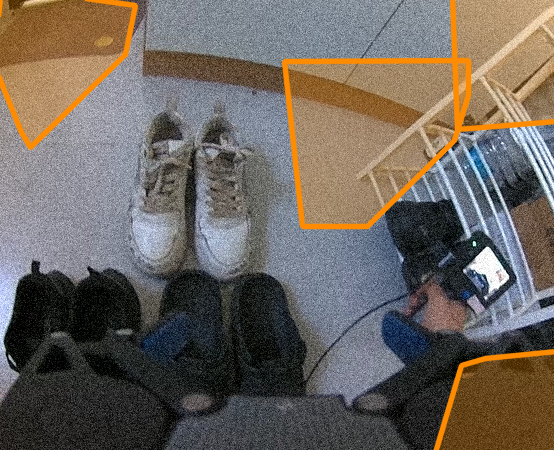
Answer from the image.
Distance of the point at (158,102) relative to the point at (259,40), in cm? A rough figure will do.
26
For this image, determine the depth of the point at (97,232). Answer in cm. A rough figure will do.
45
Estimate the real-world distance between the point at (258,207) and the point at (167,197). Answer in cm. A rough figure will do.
19
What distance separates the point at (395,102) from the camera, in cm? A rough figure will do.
74
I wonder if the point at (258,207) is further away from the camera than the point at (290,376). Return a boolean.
true
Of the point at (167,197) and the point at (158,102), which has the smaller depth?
point at (167,197)
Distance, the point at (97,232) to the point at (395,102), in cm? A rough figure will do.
78
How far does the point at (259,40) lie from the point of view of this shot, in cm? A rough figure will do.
56
